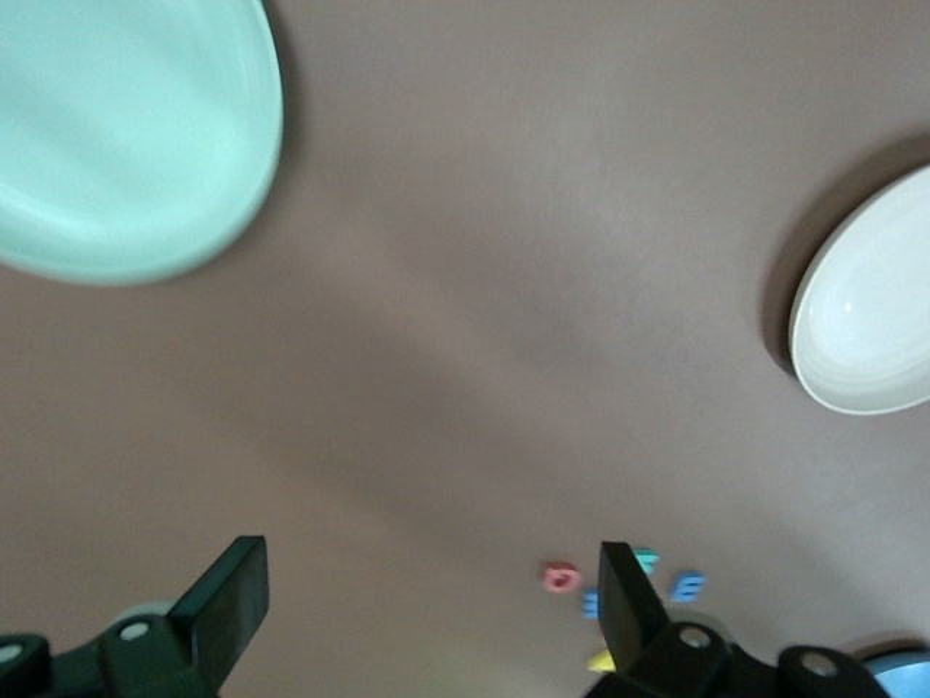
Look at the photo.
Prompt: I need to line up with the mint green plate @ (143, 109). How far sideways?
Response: It's 15.4 cm to the left.

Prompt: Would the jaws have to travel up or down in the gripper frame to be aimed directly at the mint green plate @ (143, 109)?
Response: To aim directly at the mint green plate @ (143, 109), the end effector must shift, in its own frame, up.

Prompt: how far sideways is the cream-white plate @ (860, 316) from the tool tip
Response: 30.3 cm to the right.

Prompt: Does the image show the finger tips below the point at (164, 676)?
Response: No.

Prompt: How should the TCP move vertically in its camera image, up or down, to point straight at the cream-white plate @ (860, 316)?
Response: Head up to aim at the cream-white plate @ (860, 316).

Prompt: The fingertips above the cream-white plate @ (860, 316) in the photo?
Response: No.

